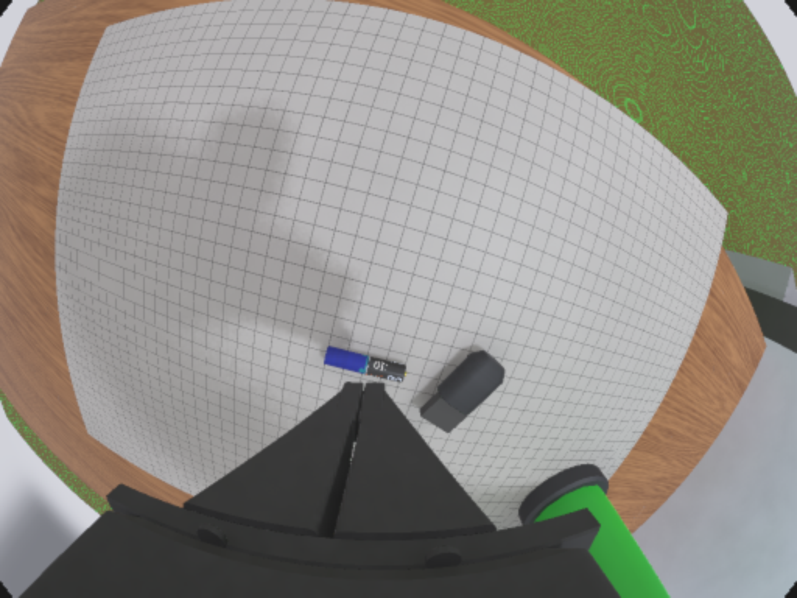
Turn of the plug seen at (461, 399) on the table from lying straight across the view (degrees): 50
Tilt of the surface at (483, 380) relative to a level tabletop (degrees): 1
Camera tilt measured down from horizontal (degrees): 74
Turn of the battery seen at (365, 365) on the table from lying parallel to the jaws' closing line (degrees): 15
